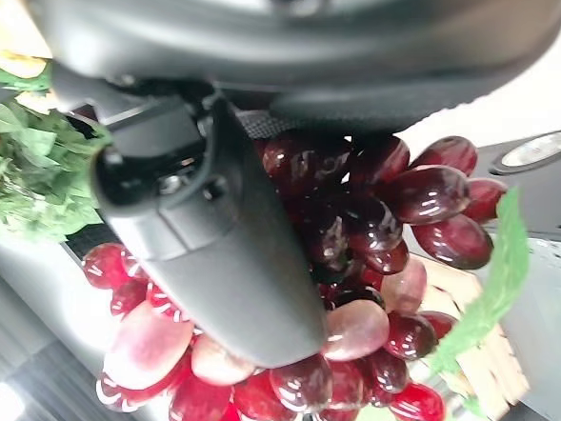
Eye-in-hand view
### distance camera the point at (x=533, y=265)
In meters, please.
Approximately 0.481 meters.

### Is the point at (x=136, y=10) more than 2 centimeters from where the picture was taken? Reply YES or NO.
YES.

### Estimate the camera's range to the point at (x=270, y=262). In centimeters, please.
Approximately 6.9 centimeters.

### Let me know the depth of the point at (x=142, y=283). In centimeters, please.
Approximately 11.6 centimeters.

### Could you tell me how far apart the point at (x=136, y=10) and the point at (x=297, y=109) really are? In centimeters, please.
Approximately 3.4 centimeters.

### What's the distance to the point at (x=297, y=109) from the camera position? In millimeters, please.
Approximately 67 millimeters.

